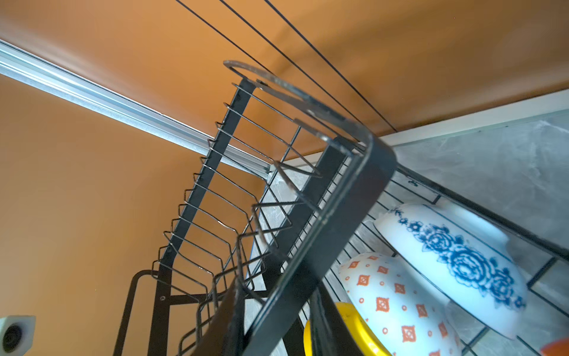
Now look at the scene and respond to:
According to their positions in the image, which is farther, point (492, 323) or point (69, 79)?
point (69, 79)

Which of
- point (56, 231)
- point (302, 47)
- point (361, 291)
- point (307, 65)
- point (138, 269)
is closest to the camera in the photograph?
point (361, 291)

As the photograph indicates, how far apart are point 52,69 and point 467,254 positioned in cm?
65.5

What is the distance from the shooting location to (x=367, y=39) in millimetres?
219

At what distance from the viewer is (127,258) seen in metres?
0.449

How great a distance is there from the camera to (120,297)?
0.433m

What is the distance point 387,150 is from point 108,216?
0.562 metres

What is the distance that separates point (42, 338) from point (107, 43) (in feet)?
1.643

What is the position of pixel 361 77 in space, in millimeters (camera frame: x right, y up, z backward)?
(112, 119, -267)

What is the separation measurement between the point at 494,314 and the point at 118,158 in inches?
24.52

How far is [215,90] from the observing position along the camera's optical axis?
1.183 feet

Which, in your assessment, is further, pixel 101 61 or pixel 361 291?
pixel 101 61

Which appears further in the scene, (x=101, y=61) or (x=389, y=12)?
(x=101, y=61)

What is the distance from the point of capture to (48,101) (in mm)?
404

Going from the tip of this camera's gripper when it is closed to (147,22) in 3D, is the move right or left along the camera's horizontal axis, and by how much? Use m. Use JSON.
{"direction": "left", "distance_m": 0.166}

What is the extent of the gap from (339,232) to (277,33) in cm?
23.9

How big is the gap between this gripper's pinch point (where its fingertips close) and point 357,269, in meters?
0.136

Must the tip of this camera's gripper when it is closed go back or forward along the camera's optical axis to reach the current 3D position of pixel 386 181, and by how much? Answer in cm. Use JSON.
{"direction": "back", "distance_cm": 2.9}

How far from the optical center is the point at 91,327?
1.318 ft

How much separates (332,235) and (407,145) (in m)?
0.300

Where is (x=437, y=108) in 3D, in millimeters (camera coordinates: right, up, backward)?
(231, 87, -288)

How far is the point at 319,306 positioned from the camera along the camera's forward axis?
7.4cm

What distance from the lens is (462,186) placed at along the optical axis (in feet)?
0.777

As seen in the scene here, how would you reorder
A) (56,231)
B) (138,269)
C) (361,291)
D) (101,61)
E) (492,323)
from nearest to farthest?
(492,323)
(361,291)
(101,61)
(56,231)
(138,269)

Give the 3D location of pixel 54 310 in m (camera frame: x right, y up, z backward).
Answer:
(-0.421, -0.244, -0.377)

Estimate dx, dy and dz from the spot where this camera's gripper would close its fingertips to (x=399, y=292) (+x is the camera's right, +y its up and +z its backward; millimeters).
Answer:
(104, -44, -75)

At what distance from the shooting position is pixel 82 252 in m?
0.408
